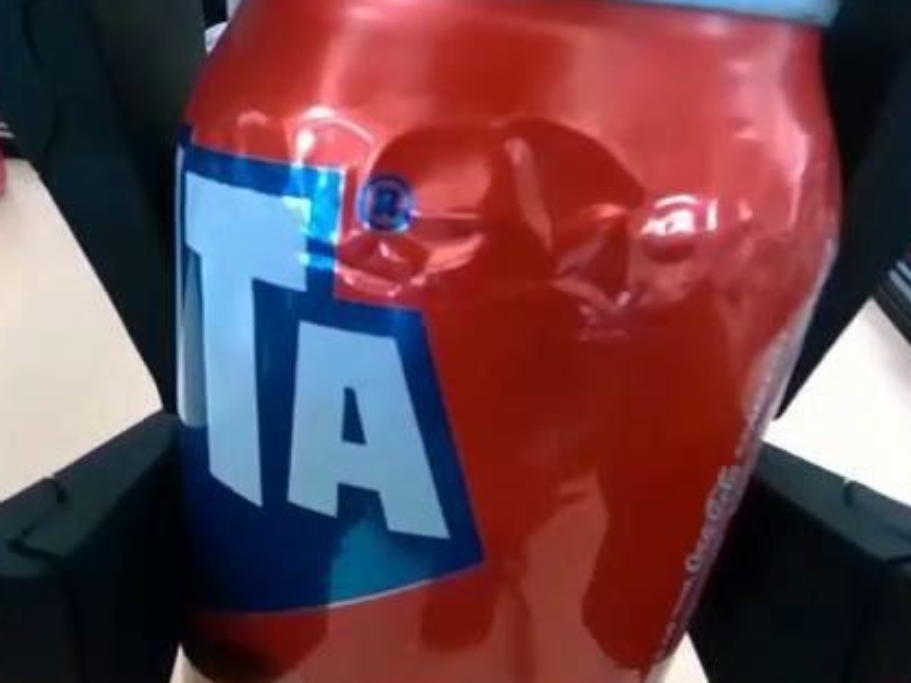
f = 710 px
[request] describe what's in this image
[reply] A close-up of a shiny red can with a blue and white logo, sitting between black gripper fingers above a pale surface.
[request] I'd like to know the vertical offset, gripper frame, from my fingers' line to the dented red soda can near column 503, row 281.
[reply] 3.8 cm up relative to the gripper axis.
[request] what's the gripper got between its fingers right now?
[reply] a red drink can
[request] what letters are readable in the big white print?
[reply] The big white letters T and A are readable on a blue background.
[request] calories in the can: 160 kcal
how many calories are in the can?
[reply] 160 kcal
